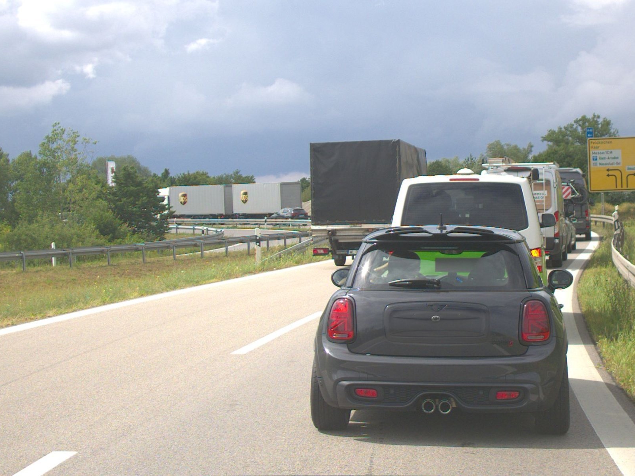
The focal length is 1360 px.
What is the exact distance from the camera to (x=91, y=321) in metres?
19.1

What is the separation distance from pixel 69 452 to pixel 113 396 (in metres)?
2.71

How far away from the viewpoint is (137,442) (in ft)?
29.5

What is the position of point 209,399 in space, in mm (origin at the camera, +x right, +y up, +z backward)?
(-878, -1305, -11073)

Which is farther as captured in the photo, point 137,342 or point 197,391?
point 137,342

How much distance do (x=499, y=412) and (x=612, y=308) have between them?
35.9 ft

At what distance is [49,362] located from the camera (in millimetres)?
14057

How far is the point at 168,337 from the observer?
1652 centimetres

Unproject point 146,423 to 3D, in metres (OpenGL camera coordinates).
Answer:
(-1.24, -1.34, -9.83)

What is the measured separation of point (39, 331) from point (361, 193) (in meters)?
17.4

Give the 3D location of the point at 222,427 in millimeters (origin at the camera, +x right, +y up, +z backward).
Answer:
(-675, -1330, -9623)

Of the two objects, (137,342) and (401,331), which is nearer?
(401,331)

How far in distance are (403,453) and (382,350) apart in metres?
0.67

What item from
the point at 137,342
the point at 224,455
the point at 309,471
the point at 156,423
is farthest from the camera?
the point at 137,342

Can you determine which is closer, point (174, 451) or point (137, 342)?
point (174, 451)

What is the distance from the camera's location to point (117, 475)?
7876mm

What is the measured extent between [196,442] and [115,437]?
59cm

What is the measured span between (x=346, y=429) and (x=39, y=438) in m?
2.12

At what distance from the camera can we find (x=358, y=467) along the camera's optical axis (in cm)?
818

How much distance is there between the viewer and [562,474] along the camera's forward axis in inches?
315

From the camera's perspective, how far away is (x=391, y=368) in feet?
28.6

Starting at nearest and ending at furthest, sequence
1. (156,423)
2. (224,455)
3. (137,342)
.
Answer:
(224,455) < (156,423) < (137,342)

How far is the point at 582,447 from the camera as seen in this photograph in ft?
28.9
